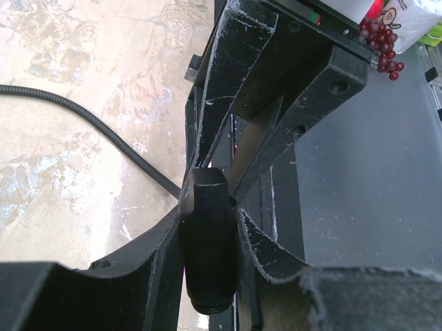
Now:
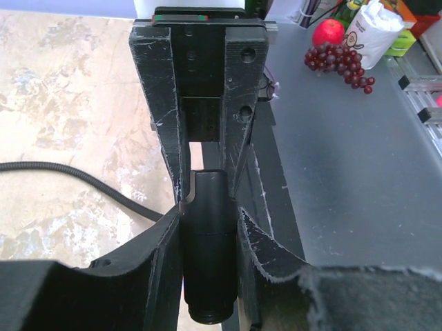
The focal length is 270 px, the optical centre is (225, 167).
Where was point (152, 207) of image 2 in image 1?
[152, 162]
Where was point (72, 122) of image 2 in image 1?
[73, 53]
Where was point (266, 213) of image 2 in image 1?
[270, 186]
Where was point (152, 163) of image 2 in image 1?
[158, 114]
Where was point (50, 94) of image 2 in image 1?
[50, 15]
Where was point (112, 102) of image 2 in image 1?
[121, 39]
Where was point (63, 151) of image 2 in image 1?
[60, 84]
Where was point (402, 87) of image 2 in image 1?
[427, 80]
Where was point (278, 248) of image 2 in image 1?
on the gripper
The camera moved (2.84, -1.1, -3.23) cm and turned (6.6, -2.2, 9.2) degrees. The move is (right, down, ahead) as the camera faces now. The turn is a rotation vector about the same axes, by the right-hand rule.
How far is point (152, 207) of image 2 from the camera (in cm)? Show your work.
In image 1: (152, 162)
Lens distortion: small
Corrected for the turn = (152, 162) rotated by (-6.6, 2.2, -9.2) degrees = (165, 204)
Disparity in x = 165 - 152 = 13 px
Pixels from centre = 165 - 225 = -60 px
Depth = (focal length * move right - pixels from centre * move ahead) / disparity = (270 * 2.84 - (-60) * (-3.23)) / 13 = (766.8 - 193.8) / 13 = 573 / 13 = 44.1 cm
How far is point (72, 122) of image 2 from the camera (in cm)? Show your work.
In image 1: (73, 53)
Lens distortion: small
Corrected for the turn = (73, 53) rotated by (-6.6, 2.2, -9.2) degrees = (78, 113)
Disparity in y = 113 - 122 = -9 px, too small to triangulate
Depth by eye ~ 50.6 cm
